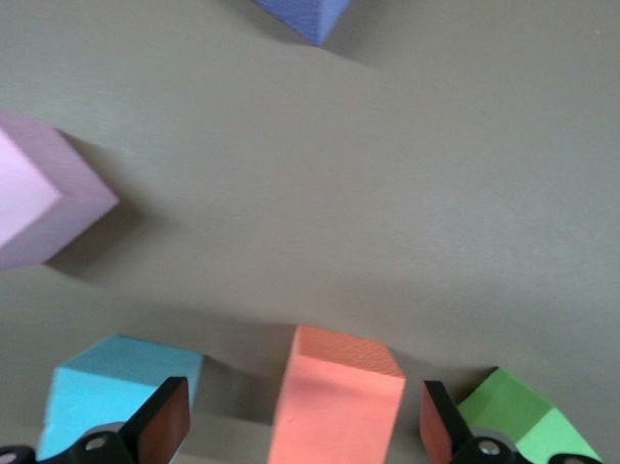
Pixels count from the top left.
Q1. Quick sanity check: is the orange block near column 333, row 419 closer than 3.5 cm to the end effector tips?
A1. no

Q2. For a student exercise: find the displacement, in the gripper frame, from the fingertips to the green block near column 521, row 413.
A2. Go 12.2 cm right, 3.9 cm down and 6.3 cm forward.

Q3. If the hand keeps moving straight where it points, how far until the fingertips are level with the light blue block near column 102, row 393?
A3. 3.3 cm forward.

Q4. how much left or right till im lined up with the light blue block near column 102, row 393
A4. It comes to 10.5 cm left.

